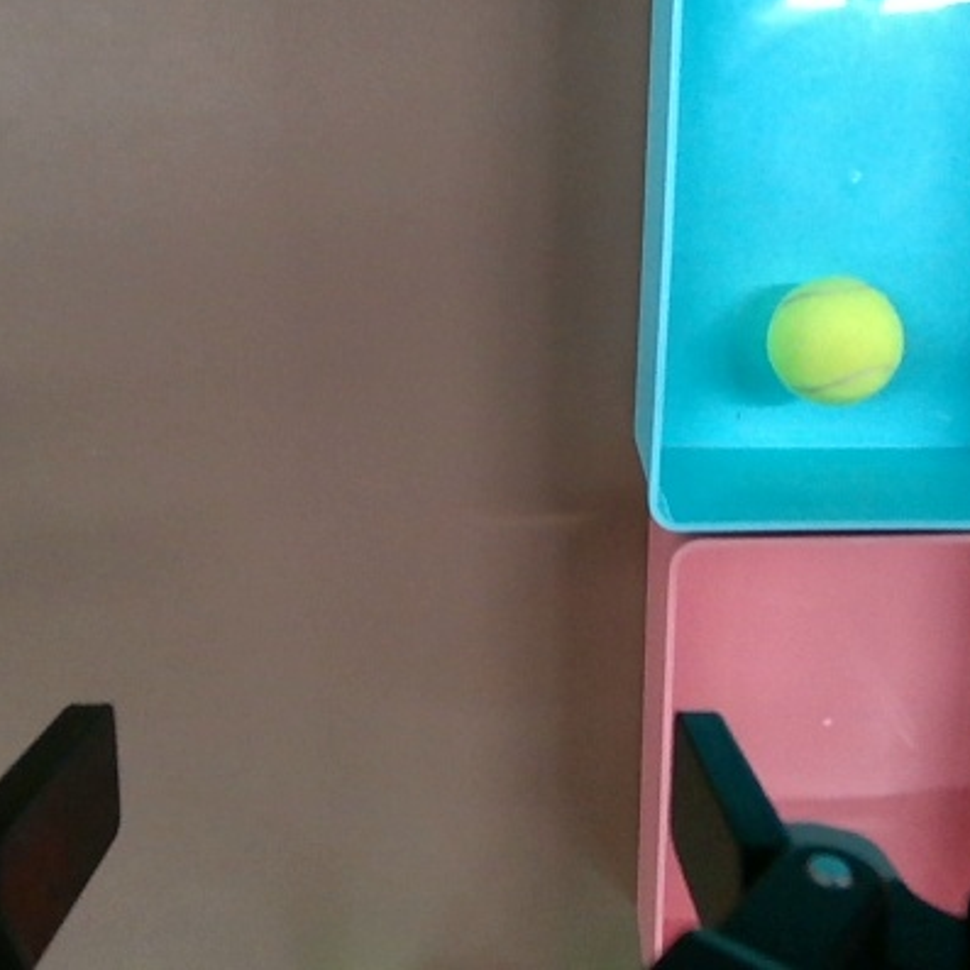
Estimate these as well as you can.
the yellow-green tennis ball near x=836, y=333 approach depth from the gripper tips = 31.0 centimeters.
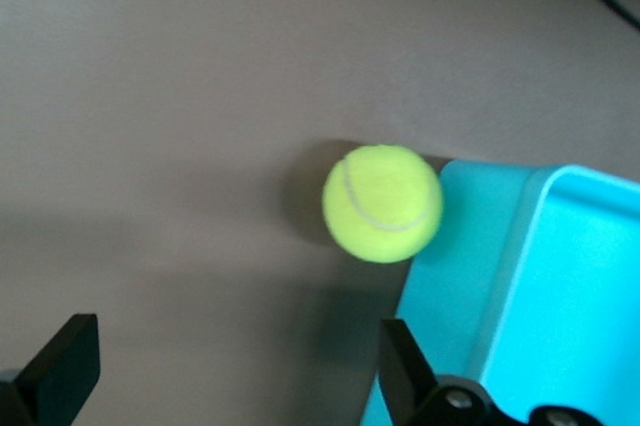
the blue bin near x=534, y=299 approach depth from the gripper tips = 17.1 centimeters.
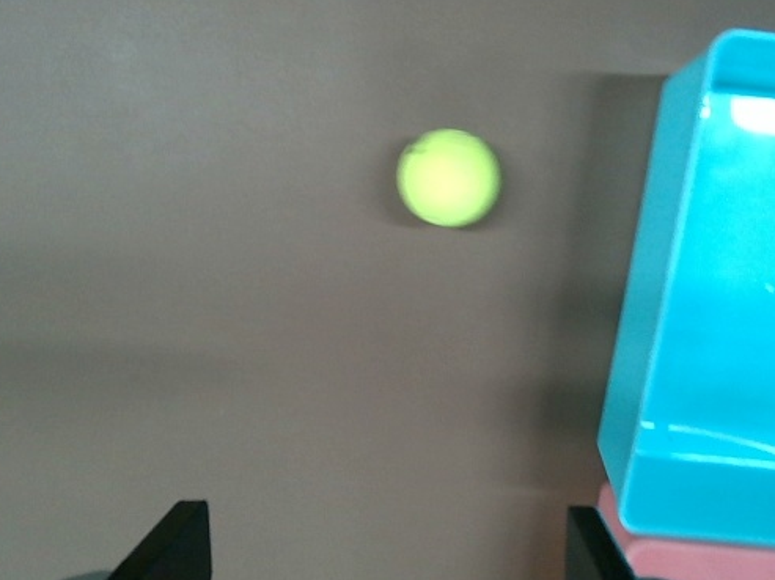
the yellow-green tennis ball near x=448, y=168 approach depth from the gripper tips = 25.7 centimeters.
